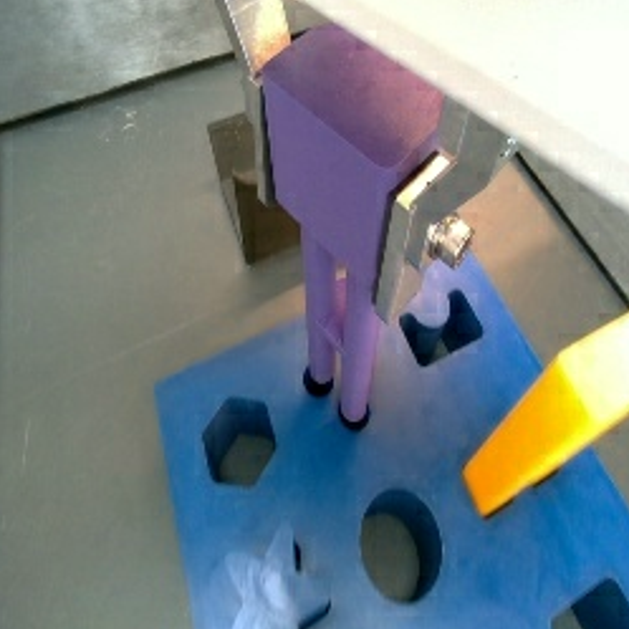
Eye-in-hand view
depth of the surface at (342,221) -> Approximately 14.4 centimetres.
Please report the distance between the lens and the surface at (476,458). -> Approximately 20.7 centimetres.
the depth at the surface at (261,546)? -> Approximately 20.4 centimetres.
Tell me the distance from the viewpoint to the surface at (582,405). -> Approximately 13.4 centimetres.
